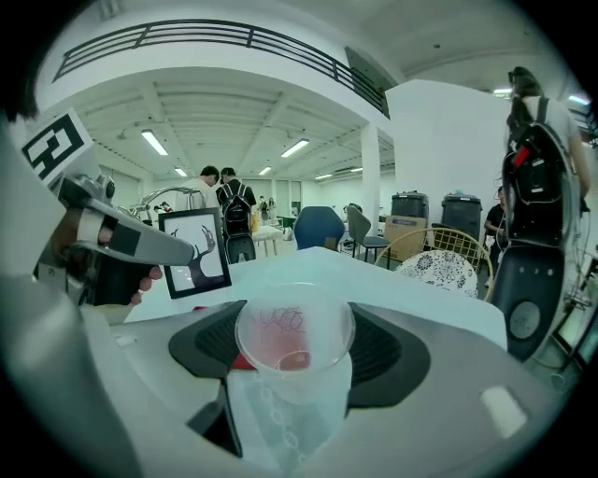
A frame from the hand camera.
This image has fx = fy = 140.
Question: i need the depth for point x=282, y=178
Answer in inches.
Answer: ~187.7in

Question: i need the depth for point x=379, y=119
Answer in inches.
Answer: ~79.0in

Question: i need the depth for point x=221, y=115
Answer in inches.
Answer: ~73.1in

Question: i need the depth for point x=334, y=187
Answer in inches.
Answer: ~206.7in

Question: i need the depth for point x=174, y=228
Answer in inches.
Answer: ~10.4in

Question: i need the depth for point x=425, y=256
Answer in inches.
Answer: ~23.0in

